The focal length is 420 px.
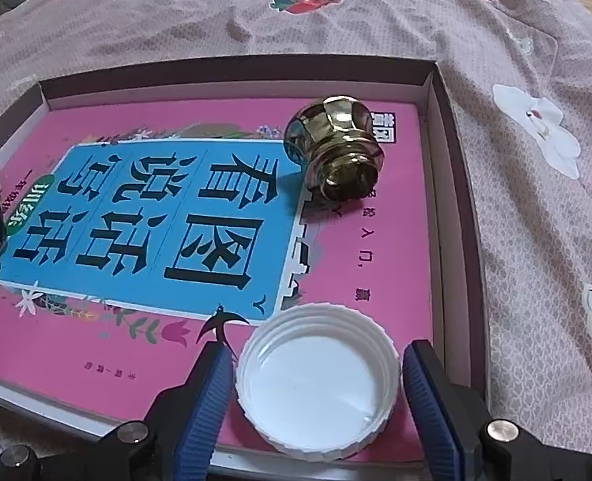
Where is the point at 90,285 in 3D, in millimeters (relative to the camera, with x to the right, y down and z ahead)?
(-93, 20, 173)

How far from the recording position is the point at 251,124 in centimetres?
24.4

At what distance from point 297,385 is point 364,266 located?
0.205 ft

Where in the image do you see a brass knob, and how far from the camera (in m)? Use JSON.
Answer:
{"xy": [335, 151], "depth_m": 0.172}

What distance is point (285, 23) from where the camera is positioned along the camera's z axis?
352 mm

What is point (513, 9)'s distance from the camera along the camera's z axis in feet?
1.181

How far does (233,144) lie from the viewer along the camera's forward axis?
0.232 m

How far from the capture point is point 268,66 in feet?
0.820

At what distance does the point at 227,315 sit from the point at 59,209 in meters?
0.129

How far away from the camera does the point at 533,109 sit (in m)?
0.258

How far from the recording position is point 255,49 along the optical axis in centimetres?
31.8

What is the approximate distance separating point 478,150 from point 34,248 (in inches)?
10.03

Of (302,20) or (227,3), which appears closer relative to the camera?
(302,20)

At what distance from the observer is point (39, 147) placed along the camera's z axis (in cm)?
25.8

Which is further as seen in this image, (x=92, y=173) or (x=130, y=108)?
(x=130, y=108)

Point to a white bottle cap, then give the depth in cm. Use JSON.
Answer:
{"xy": [318, 393], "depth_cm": 12.2}

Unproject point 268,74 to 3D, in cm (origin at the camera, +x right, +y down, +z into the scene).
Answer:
(-1.9, -10.6, 25.3)

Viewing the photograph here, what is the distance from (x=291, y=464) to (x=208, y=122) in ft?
0.674
